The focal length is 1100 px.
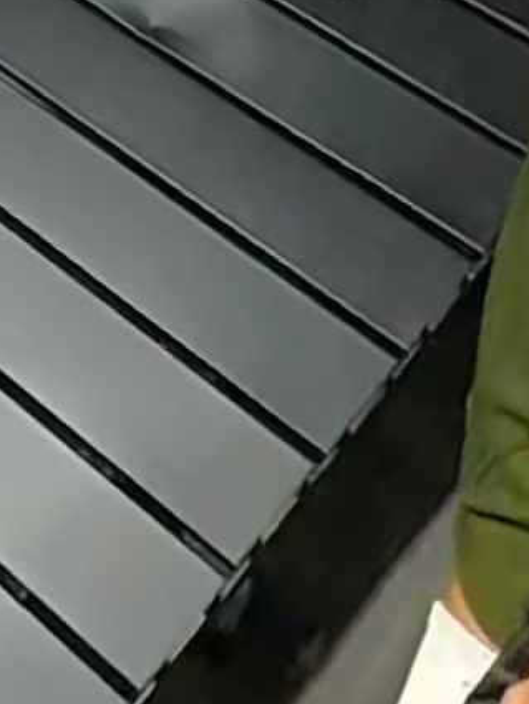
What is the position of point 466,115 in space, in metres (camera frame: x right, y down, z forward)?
(0.098, -0.115, 0.523)

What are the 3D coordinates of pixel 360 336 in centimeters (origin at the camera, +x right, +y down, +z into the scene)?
(4.2, -0.8, 48.5)

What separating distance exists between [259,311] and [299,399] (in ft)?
0.145

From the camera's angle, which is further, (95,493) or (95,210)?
(95,210)

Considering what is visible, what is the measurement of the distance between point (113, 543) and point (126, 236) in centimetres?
13.9

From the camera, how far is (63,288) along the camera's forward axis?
0.495m

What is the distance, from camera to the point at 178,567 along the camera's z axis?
1.491 feet

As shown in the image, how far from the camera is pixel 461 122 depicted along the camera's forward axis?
0.522 metres

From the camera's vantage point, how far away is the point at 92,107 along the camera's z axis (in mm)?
532

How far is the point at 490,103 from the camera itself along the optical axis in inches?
20.61

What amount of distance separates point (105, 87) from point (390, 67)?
0.469 ft

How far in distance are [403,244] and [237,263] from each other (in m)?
0.076

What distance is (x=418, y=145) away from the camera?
20.38 inches

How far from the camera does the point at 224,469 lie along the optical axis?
0.468 m

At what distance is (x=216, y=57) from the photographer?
540 millimetres

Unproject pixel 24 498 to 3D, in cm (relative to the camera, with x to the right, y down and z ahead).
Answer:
(-9.9, 5.9, 46.1)

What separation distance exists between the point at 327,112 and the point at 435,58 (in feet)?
0.203

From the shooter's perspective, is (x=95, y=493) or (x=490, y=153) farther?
(x=490, y=153)

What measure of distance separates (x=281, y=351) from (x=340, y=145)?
0.352ft

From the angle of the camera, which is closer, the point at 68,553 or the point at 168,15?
the point at 68,553

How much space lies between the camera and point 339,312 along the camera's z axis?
489 millimetres
